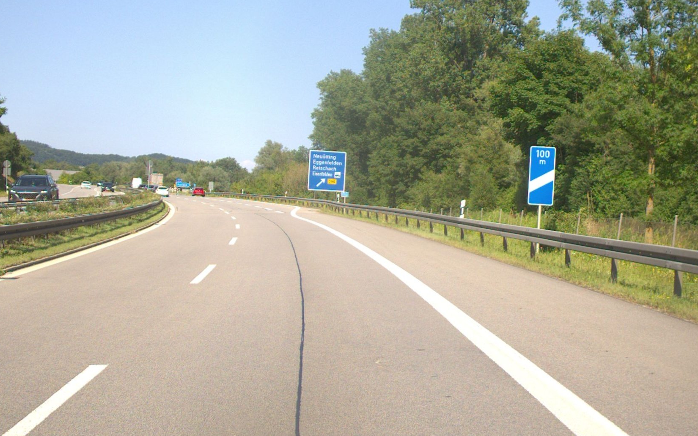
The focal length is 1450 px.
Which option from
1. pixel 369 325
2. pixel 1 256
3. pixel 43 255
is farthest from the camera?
pixel 43 255

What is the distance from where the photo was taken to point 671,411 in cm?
990

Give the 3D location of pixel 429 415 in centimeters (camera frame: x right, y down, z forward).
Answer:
(54, 133, 980)

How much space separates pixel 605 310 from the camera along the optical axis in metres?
18.3

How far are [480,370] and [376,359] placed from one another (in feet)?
3.78

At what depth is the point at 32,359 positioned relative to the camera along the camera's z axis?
42.7 feet

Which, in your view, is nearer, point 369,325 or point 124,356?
point 124,356

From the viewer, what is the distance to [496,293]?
21169 mm

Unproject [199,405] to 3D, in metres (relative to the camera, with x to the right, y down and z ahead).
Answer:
(-1.05, 1.32, 10.24)

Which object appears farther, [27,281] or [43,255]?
[43,255]

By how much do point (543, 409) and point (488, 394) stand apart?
37.1 inches

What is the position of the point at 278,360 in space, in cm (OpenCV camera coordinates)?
(-63, 126, 1287)

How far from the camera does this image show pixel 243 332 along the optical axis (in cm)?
1543

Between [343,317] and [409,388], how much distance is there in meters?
6.21

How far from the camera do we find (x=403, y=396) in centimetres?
1069

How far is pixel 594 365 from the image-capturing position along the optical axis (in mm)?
12532

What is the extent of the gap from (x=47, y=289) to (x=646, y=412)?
13740 mm

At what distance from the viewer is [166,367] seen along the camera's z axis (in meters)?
12.4

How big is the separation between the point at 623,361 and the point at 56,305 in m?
8.81

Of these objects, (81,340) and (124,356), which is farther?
(81,340)

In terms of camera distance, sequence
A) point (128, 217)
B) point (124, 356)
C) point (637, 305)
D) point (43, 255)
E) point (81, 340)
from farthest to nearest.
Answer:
1. point (128, 217)
2. point (43, 255)
3. point (637, 305)
4. point (81, 340)
5. point (124, 356)

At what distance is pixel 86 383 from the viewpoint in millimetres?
11431

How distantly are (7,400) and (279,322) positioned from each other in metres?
6.24
